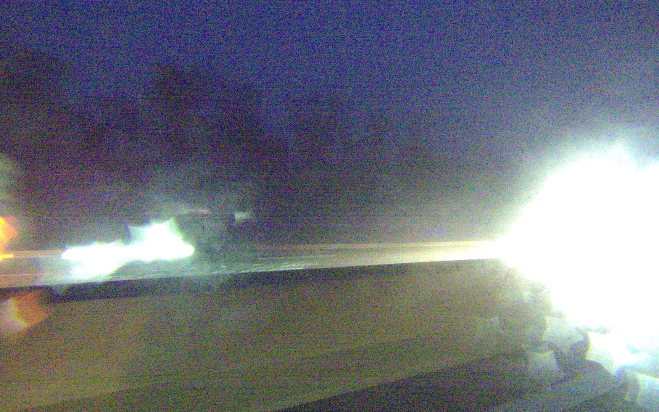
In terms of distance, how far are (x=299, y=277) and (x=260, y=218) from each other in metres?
46.6

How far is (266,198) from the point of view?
1960 inches

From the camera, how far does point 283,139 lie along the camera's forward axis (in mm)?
50695

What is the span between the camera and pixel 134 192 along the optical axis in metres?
42.8

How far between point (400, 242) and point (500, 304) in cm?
2352

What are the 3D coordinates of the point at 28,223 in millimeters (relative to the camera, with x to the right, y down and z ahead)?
(-9748, 562, 12313)

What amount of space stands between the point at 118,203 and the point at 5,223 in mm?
29939

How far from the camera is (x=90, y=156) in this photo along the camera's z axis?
38270 millimetres

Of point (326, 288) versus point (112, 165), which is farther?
point (112, 165)

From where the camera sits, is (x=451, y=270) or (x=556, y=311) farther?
(x=556, y=311)

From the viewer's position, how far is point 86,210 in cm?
3871

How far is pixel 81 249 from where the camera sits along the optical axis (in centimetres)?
1795

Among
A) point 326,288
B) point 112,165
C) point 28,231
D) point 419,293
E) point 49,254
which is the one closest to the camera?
point 326,288

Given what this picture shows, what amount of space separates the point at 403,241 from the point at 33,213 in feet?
71.2

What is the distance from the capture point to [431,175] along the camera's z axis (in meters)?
68.7

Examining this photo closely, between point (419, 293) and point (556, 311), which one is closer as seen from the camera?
point (419, 293)

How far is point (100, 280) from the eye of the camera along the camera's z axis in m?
4.14

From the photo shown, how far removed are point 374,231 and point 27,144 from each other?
49.9m

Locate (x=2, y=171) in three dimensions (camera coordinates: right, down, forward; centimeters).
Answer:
(-1030, -105, 1204)

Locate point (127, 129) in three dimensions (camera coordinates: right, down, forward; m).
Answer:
(-38.76, -14.07, 73.13)

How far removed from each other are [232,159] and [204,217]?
26.9 ft

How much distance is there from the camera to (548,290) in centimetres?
516

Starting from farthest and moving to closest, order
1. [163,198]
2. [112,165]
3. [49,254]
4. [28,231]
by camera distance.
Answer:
1. [163,198]
2. [112,165]
3. [49,254]
4. [28,231]
